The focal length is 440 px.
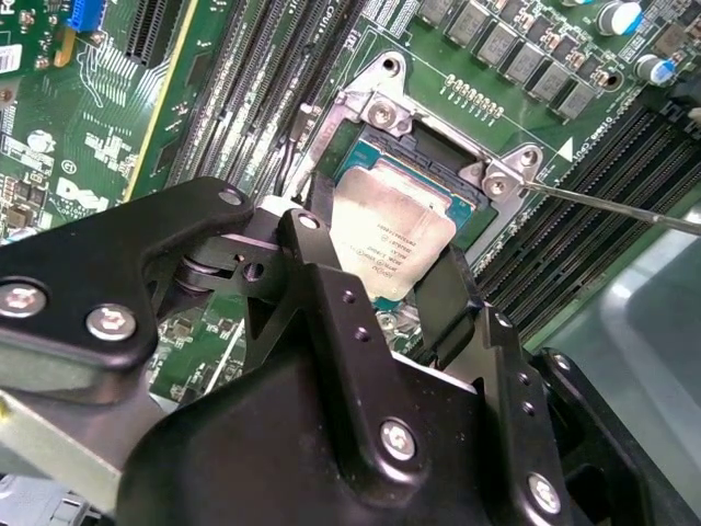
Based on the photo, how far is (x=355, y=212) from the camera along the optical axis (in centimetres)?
15.2

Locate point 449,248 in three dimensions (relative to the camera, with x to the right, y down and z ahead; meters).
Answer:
(0.036, -0.004, 0.158)

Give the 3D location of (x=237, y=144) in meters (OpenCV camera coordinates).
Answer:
(-0.038, -0.039, 0.148)

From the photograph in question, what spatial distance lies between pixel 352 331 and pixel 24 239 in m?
0.06

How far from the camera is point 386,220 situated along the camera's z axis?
0.15 m

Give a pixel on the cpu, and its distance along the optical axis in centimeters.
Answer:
(390, 236), 15.6 centimeters

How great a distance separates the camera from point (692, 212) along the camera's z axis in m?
0.16

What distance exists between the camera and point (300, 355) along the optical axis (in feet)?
0.26

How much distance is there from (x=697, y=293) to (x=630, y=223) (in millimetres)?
32

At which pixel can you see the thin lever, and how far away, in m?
(613,206), 0.113 m

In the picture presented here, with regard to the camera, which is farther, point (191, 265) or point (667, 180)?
point (667, 180)

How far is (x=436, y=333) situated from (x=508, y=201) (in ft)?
0.18

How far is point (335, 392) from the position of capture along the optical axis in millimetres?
69

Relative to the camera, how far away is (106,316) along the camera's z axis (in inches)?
2.51

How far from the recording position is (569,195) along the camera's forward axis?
127 millimetres

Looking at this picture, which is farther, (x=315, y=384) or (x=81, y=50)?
(x=81, y=50)

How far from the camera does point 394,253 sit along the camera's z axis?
0.522 feet

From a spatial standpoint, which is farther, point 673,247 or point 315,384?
point 673,247

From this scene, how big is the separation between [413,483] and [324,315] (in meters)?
0.03
